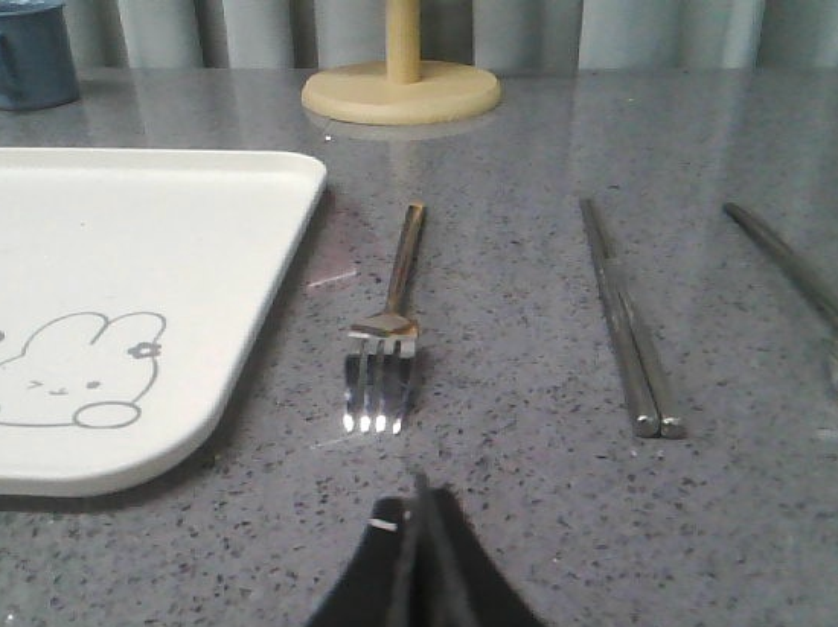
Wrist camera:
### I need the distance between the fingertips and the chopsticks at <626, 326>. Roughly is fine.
180 millimeters.

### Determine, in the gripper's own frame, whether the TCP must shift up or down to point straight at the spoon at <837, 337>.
Down.

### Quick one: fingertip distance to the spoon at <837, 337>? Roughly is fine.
219 millimeters.

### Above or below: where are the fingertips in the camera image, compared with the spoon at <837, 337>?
Below.

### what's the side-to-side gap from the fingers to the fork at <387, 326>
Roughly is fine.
Left by 10 millimeters.

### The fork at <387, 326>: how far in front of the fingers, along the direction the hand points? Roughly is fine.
132 millimeters.

